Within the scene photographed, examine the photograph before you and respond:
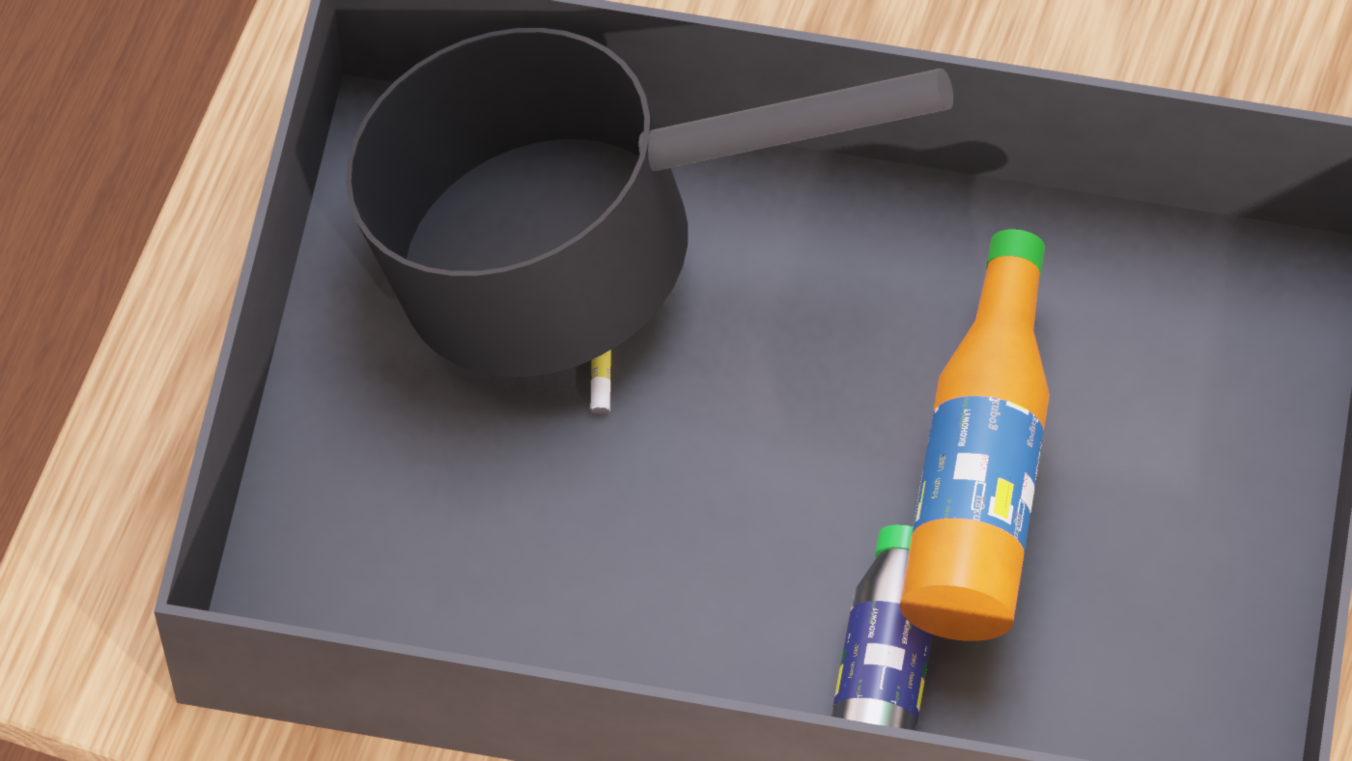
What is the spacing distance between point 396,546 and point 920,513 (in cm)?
29.0

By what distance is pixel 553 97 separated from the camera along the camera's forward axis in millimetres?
2568

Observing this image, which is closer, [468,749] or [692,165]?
[468,749]

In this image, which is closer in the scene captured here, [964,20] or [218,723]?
[218,723]

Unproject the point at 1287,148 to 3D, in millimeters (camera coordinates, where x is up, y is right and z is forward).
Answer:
(127, 334, 2519)

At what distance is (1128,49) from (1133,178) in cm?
10.3

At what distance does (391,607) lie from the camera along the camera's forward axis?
8.157 feet

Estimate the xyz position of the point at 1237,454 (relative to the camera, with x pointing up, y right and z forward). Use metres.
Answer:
(-0.040, 0.307, 2.527)

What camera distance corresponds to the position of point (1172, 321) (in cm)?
256.5

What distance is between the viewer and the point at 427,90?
2.54m

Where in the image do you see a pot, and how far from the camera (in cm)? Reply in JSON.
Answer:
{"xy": [540, 176], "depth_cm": 258.6}

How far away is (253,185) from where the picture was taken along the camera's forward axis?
8.554ft

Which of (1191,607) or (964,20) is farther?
(964,20)

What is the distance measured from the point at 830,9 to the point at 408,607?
1.458ft

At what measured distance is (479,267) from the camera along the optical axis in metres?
2.56

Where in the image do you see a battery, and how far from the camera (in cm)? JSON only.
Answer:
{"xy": [601, 383], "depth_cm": 253.5}

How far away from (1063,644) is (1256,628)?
0.343 feet

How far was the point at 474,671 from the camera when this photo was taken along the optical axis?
2351mm

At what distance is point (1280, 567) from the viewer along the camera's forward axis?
2497mm
